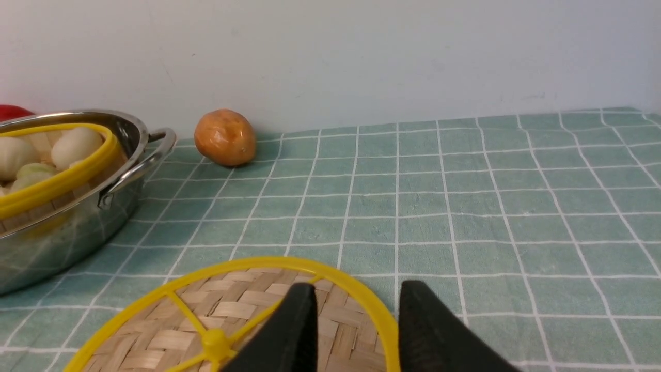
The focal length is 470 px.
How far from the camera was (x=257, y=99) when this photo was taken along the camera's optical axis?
0.56 meters

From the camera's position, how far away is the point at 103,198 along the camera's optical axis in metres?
0.38

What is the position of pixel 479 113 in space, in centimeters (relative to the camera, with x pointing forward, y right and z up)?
(54.1, 16.0, 9.3)

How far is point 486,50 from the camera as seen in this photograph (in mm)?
495

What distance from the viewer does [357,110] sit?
555 mm

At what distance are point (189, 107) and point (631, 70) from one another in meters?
0.50

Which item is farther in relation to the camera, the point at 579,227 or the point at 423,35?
the point at 423,35

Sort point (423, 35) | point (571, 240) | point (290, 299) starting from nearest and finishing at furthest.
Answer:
point (290, 299)
point (571, 240)
point (423, 35)

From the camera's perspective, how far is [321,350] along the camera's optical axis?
0.916 ft

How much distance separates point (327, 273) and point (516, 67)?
319 mm

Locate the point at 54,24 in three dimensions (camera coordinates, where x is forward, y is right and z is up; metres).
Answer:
(0.533, -0.325, 0.193)

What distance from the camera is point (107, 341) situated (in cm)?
30.9

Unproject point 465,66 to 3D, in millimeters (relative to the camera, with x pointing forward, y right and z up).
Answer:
(509, 135, 138)

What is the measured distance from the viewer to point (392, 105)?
1.791ft

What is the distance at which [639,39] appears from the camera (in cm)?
47.3

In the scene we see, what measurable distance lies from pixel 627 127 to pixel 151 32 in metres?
0.52

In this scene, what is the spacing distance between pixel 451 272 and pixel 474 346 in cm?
26.5

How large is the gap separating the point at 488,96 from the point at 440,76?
0.06m

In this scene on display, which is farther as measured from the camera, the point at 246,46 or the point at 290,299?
the point at 246,46

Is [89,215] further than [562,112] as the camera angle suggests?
No

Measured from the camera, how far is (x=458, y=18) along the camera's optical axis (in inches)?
18.84

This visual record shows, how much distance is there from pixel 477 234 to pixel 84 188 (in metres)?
0.34

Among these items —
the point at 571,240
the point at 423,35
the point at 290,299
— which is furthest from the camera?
the point at 423,35
